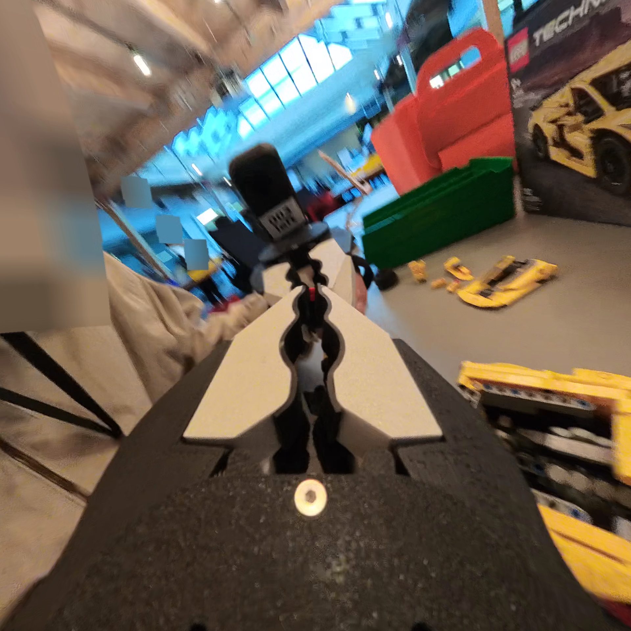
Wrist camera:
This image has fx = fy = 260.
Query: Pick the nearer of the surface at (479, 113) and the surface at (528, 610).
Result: That would be the surface at (528, 610).
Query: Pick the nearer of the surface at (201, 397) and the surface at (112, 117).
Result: That would be the surface at (201, 397).
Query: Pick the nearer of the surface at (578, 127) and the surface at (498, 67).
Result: That would be the surface at (578, 127).
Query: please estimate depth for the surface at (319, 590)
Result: That's 1.6 in.
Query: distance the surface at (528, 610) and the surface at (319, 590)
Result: Close to 1.2 in.
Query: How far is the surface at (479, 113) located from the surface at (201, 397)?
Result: 31.7 in or so.
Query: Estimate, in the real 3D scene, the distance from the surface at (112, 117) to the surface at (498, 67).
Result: approx 220.4 in
